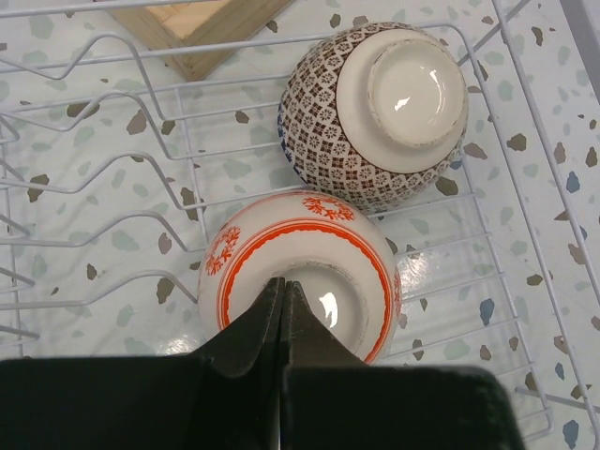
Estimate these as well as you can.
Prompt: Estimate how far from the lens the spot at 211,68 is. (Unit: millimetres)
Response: 267 millimetres

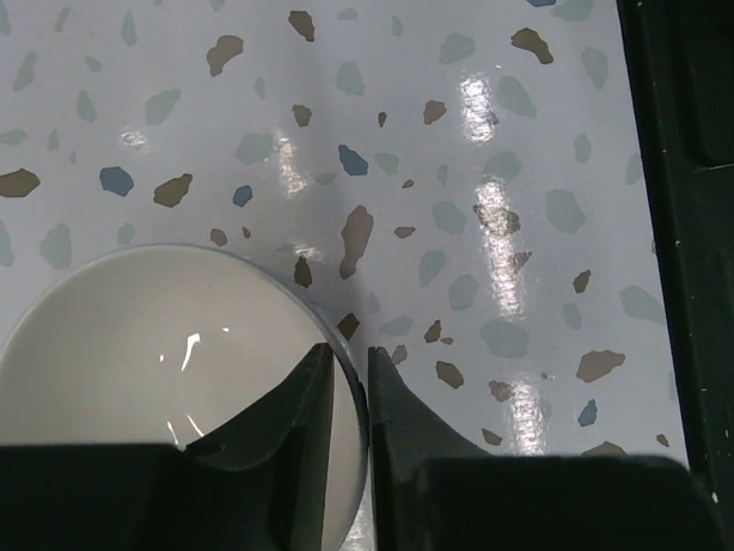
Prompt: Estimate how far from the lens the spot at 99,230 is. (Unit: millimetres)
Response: 206 millimetres

